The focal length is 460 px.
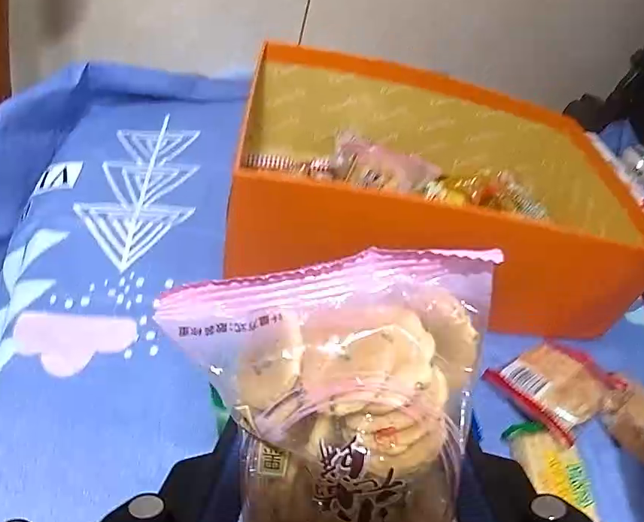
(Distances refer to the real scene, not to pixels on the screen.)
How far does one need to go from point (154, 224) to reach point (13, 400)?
7.16 inches

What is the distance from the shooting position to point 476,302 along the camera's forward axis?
0.099 m

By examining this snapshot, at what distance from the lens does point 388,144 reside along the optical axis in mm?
471

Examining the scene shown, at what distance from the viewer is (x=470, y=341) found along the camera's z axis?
0.098m

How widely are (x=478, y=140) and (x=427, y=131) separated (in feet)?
0.190

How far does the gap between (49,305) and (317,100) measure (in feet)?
0.987

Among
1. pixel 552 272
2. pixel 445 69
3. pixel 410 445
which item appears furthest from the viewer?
pixel 445 69

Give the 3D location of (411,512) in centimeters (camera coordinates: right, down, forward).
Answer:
(1.9, 5.3, 8.6)

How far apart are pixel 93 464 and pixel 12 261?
20.0 centimetres

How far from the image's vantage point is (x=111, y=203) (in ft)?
1.220

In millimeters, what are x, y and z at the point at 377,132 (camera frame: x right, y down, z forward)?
(55, -132, 460)

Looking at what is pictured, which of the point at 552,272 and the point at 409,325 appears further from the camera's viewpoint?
the point at 552,272

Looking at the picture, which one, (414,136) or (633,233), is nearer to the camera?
(633,233)

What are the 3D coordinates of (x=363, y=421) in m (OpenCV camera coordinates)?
(0.008, 0.033, 0.092)

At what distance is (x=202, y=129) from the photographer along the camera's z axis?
47.7 centimetres

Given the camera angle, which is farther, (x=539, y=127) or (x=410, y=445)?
(x=539, y=127)

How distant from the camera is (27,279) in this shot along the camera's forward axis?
29.9 centimetres

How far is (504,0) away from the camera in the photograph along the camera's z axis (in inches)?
20.08

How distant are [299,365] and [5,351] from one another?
0.263 m

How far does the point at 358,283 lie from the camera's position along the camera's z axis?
0.112m

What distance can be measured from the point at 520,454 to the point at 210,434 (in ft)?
0.661

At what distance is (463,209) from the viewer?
0.256 metres

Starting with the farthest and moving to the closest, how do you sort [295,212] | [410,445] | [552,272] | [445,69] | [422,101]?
[445,69] → [422,101] → [552,272] → [295,212] → [410,445]
